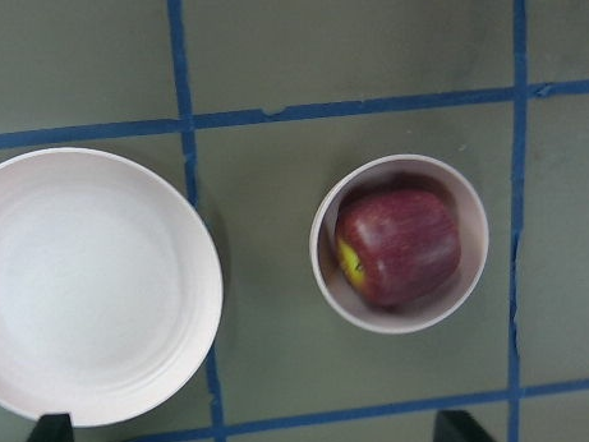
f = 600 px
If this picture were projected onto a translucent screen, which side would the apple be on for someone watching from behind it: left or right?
Left
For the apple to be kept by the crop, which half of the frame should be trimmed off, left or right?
Left
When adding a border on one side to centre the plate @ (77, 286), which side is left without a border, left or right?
Right
